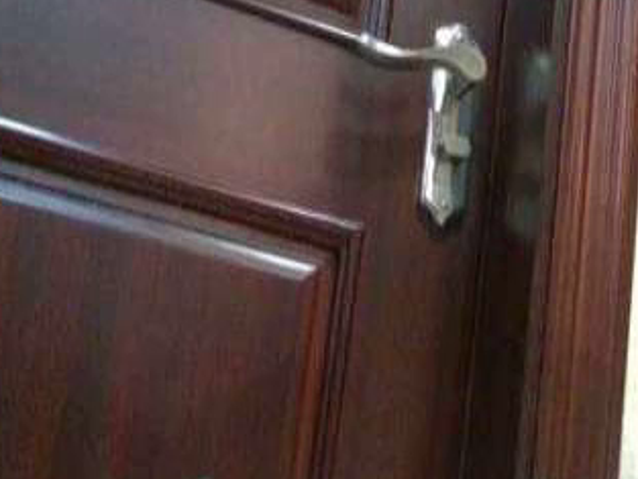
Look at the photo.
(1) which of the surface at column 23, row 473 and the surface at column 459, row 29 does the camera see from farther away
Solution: The surface at column 459, row 29
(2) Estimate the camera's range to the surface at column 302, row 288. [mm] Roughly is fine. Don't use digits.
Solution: Five hundred sixty-three millimetres
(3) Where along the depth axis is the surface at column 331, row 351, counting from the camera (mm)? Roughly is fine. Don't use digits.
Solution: Five hundred sixty-one millimetres
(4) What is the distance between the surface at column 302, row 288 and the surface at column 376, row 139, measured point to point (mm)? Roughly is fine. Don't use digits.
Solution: One hundred twenty-one millimetres
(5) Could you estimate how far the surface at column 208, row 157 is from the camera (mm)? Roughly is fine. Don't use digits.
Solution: Five hundred sixty millimetres
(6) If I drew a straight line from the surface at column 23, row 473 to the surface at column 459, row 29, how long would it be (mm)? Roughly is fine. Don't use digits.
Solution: Four hundred sixty-seven millimetres
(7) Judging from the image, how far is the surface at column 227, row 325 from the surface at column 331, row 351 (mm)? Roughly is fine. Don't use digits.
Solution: Eighty-nine millimetres
